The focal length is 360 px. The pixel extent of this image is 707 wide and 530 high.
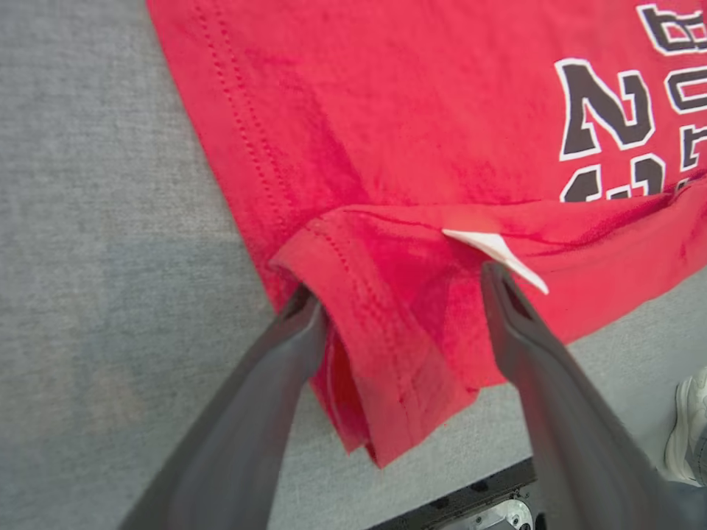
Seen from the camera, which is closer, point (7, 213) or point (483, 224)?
point (7, 213)

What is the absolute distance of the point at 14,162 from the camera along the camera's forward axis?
9.3 cm

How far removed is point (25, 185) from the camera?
0.310 feet

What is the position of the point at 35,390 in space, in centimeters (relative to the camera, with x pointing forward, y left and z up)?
(10.3, 8.5, -3.4)

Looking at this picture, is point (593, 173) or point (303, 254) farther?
point (593, 173)

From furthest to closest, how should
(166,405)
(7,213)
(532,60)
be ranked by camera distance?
(532,60)
(166,405)
(7,213)

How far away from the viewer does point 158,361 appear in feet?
0.365

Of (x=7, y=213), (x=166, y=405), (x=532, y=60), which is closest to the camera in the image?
(x=7, y=213)

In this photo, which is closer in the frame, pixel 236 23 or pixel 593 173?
pixel 236 23

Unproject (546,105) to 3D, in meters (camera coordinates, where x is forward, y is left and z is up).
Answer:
(0.141, -0.082, 0.068)

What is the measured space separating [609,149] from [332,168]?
13.9cm

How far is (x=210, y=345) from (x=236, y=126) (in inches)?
2.59

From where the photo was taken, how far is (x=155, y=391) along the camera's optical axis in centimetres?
11.3

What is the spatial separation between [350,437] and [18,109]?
132 mm

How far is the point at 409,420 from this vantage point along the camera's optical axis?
118mm

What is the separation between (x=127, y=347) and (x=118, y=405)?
1.8 cm

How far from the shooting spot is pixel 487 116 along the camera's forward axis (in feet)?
0.435

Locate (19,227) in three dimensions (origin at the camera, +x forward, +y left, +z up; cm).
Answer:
(9.5, 8.3, 1.0)

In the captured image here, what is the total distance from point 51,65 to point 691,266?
29.6 centimetres

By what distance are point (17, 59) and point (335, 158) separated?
82 millimetres

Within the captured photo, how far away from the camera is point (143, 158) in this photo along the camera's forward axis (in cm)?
10.2

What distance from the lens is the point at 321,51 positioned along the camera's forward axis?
4.30 inches

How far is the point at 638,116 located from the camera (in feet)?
0.531
